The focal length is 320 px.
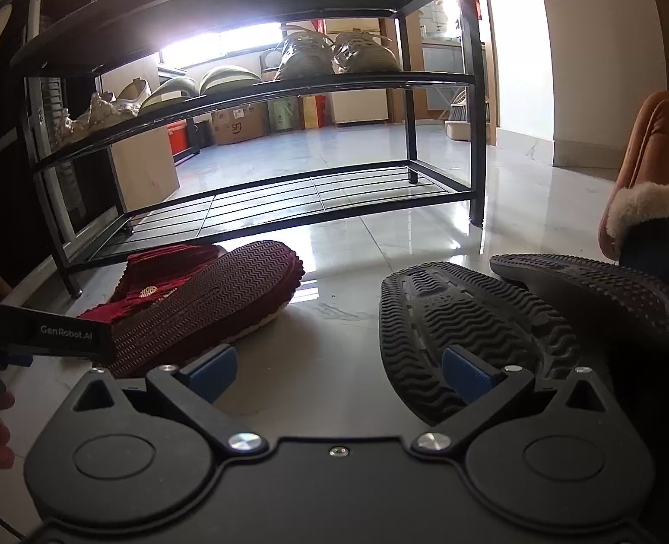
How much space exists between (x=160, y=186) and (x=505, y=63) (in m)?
1.389

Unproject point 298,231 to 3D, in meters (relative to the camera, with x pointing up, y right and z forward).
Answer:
(0.072, -0.064, 0.572)

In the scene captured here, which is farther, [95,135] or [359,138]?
[359,138]

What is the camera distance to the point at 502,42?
0.932m

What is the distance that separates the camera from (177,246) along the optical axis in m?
0.448

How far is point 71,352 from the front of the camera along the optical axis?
0.137 meters

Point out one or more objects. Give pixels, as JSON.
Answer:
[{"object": "tan fur-lined slipper", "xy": [645, 171]}]

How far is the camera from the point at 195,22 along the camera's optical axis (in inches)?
17.13

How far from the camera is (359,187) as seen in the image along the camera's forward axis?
30.22 inches

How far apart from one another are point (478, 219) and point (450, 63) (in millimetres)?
2632

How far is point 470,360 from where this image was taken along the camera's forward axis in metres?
0.106

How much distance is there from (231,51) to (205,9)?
2.762 meters

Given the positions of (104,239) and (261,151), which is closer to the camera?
(104,239)

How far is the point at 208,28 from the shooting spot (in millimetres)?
497

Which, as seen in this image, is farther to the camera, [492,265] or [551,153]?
[551,153]

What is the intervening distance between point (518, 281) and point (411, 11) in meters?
0.609

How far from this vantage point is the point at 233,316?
0.307 metres

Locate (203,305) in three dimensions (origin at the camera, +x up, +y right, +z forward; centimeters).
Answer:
(-3.5, -13.7, 31.8)
